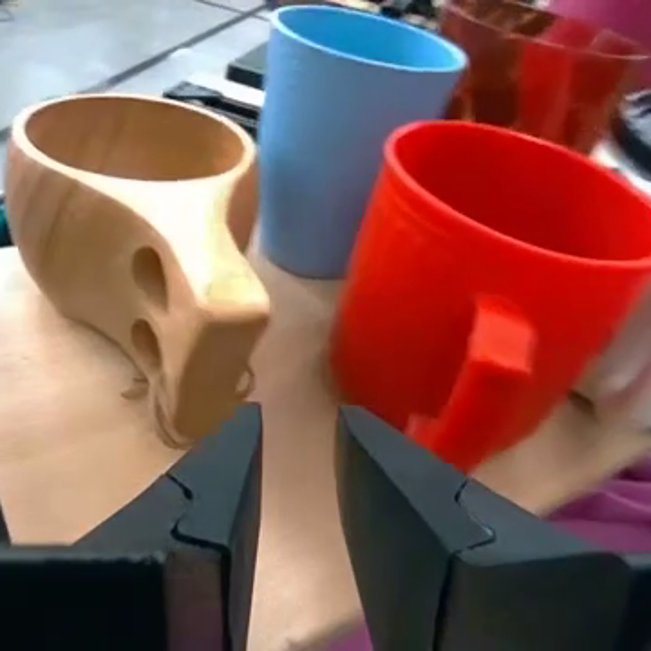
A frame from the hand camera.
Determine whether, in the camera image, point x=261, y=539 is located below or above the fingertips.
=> Below
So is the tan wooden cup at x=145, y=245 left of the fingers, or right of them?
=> Left
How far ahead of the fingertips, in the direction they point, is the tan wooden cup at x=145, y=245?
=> 6.8cm
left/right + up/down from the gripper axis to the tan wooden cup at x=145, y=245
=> Left by 4.1cm, then up by 2.1cm
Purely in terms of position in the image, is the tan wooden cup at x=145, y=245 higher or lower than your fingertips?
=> Higher
